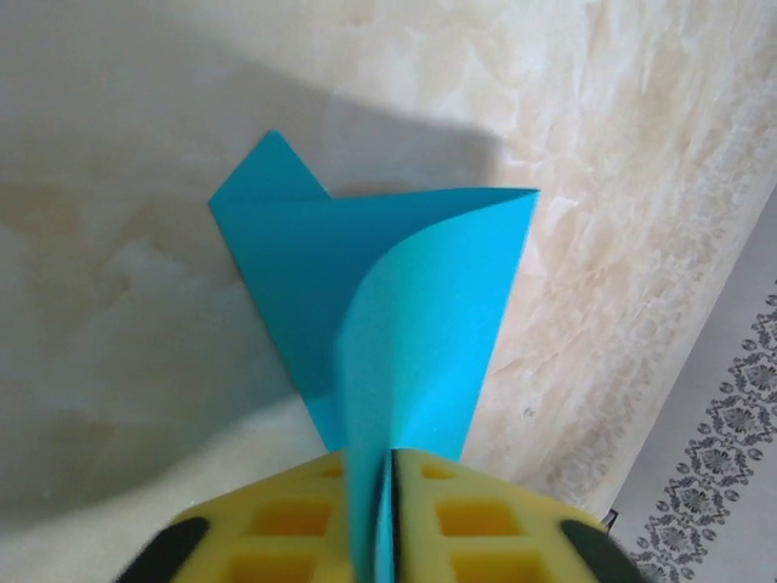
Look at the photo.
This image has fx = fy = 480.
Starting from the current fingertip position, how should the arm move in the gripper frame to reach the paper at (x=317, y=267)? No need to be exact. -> Left: 1 cm, up: 4 cm, forward: 0 cm
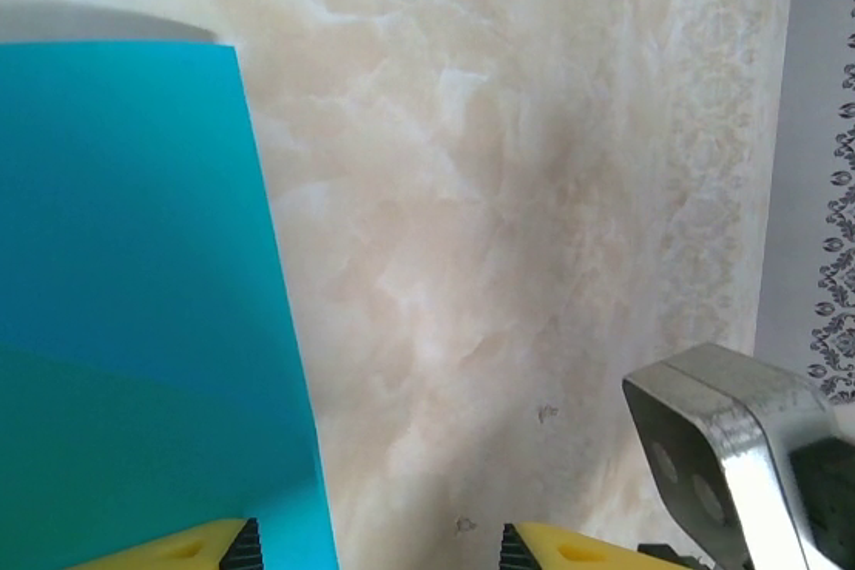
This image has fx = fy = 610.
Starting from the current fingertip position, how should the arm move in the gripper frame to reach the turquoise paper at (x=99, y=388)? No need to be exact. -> Left: 3 cm, up: 3 cm, back: 1 cm
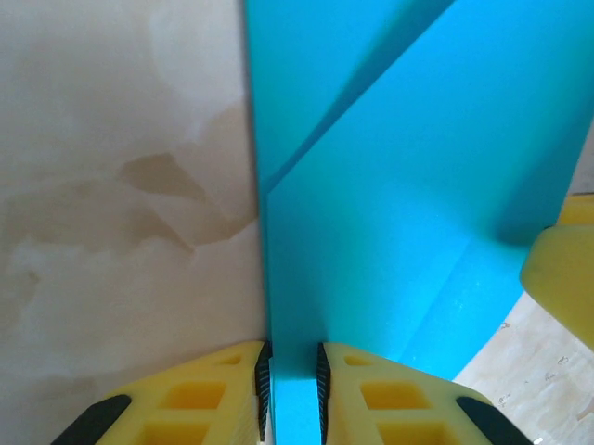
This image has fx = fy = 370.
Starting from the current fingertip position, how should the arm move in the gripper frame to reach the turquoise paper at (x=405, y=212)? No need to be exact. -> Right: 3 cm, up: 3 cm, forward: 2 cm
